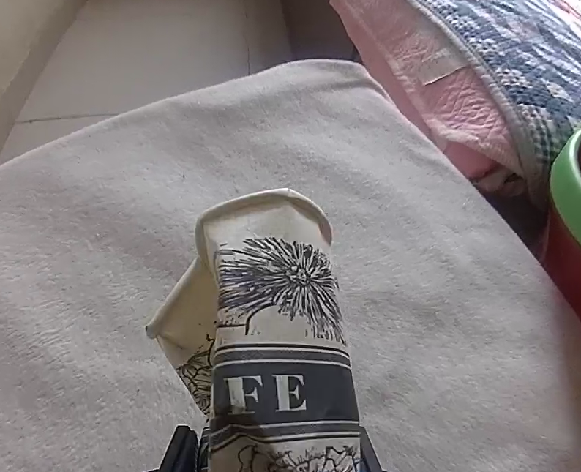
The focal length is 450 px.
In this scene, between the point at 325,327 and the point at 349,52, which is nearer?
the point at 325,327

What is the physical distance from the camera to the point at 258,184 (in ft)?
0.972

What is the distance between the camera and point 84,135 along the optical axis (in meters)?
0.300

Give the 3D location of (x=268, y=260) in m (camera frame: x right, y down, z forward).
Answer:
(-0.004, 0.005, 0.090)

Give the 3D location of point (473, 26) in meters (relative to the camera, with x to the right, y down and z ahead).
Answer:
(0.207, -0.250, 0.450)

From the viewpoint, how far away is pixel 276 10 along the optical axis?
1.474 meters

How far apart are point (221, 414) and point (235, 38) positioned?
1.402 metres

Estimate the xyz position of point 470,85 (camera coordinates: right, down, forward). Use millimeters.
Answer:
(171, -152, 395)

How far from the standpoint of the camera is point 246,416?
0.241ft

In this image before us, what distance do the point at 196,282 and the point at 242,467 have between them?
0.208ft

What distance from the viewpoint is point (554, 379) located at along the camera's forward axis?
0.805 ft

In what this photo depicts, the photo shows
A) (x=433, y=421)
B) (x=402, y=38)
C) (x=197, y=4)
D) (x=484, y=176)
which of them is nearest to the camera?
(x=433, y=421)

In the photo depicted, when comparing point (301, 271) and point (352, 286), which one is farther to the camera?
point (352, 286)

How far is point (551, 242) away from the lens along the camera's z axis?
32.2 centimetres

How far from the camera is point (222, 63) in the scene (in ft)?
3.958

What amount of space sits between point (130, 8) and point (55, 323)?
4.971 feet

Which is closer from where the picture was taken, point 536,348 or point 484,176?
point 536,348

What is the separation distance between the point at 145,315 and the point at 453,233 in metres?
0.209

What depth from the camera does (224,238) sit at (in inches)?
3.66

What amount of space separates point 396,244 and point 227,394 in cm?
22.5

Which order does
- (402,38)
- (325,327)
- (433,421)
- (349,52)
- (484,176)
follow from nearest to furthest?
(325,327) → (433,421) → (484,176) → (402,38) → (349,52)

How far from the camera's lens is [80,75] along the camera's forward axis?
3.586 ft

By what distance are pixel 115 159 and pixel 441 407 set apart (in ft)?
0.844
